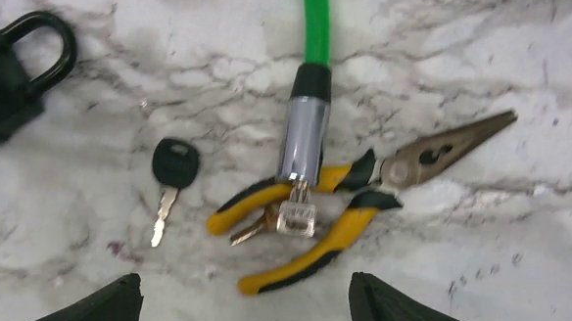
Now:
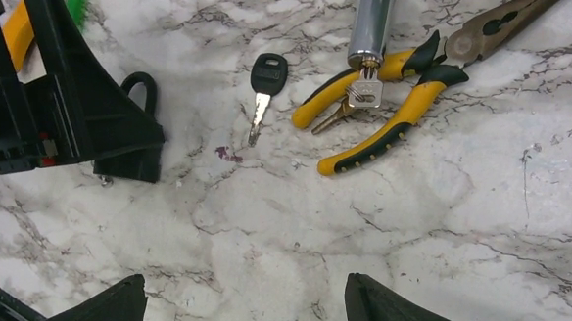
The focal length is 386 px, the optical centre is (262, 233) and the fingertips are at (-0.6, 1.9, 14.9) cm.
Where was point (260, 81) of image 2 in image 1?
[165, 172]
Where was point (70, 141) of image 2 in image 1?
out of view
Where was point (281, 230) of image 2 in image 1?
out of view
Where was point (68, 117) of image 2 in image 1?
out of view
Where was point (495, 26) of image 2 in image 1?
[431, 157]
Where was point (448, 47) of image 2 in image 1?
[383, 171]
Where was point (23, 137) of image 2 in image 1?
out of view
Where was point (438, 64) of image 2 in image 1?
[373, 188]
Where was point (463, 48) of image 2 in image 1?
[399, 175]
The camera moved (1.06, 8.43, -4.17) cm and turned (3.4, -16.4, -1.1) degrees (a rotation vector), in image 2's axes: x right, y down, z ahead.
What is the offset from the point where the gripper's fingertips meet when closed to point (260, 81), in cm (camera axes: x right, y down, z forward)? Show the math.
Same point in image 1: (165, 172)
Lens distortion: small
Corrected for the turn = (165, 172) rotated by (-3.4, 16.4, 1.1) degrees = (279, 196)
Disparity in y = 196 − 81 = 115 px
Pixels from centre = 196 − 233 = -37 px
Depth = (focal length × move down − pixels from centre × move ahead) ÷ disparity = (386 × 8.43 − (-37) × (-4.17)) ÷ 115 = (3253.98 − 154.29) ÷ 115 = 3099.69 ÷ 115 = 27.0 cm
Right of the camera = (x − centre x) × depth ÷ focal length = (260 − 262) × 27.0 ÷ 386 = -0.1 cm
Down from the camera = (y − centre y) × depth ÷ focal length = (81 − 233) × 27.0 ÷ 386 = -10.6 cm
Offset = (right, down, depth) − fingertips = (-0.1, -10.6, 27.0) − (-0.6, 1.9, 14.9) = (0.5, -12.5, 12.1) cm
Between the fingers? no
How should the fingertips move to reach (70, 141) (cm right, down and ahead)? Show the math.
Same point in image 1: out of view, so can't triangulate
Depth by eye ≈ 21.9 cm
Right of the camera ≈ -11.1 cm
Down from the camera ≈ -5.3 cm
Offset = (right, down, depth) − fingertips = (-11.1, -5.3, 21.9) − (-0.6, 1.9, 14.9) = (-10.5, -7.2, 7.0) cm
Between the fingers? no
